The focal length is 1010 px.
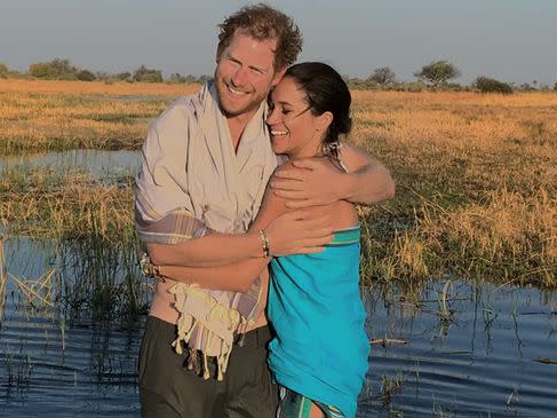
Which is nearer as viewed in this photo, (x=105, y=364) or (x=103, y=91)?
(x=105, y=364)

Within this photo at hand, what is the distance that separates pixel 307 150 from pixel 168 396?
0.78m

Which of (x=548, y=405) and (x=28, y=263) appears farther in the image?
(x=28, y=263)

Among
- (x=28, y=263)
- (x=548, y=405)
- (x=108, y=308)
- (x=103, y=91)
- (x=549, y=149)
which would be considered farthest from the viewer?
(x=103, y=91)

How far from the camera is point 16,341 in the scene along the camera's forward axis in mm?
7219

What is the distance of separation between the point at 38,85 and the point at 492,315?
49.0 metres

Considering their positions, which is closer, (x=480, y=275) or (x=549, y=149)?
(x=480, y=275)

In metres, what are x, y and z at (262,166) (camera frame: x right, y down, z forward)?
(-0.04, -0.12, 2.82)

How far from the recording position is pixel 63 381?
6.55m

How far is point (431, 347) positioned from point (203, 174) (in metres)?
5.05

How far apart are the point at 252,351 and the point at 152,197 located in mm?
526

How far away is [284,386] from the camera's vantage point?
2.79 meters

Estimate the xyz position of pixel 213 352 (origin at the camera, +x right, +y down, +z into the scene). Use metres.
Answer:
(-0.18, 0.39, 2.76)

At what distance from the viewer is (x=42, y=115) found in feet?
93.7

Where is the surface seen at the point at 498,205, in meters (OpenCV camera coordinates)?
(2.47, -0.04, 11.34)

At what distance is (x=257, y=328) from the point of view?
2870 mm

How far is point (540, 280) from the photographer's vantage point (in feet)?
30.7

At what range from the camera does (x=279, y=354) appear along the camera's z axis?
109 inches

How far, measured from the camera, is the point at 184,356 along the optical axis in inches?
110

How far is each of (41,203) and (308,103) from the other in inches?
381

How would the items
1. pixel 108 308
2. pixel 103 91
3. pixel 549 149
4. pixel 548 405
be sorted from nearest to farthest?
pixel 548 405 < pixel 108 308 < pixel 549 149 < pixel 103 91

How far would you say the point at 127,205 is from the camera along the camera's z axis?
1116 centimetres

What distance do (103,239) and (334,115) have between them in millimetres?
6558
